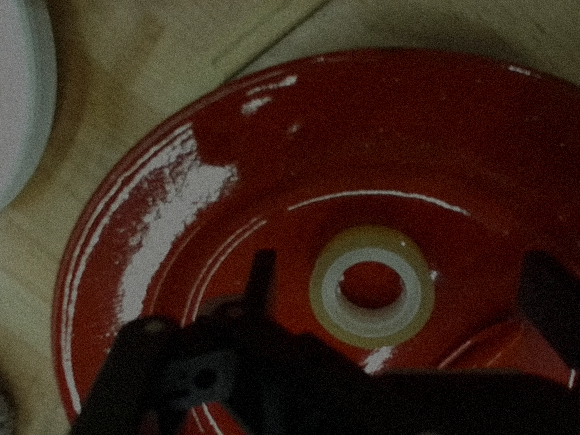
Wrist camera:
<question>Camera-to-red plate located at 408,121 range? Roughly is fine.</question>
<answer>approximately 14 centimeters</answer>
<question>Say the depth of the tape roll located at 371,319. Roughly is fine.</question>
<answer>approximately 17 centimeters</answer>
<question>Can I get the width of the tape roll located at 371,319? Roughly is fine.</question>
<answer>approximately 5 centimeters</answer>
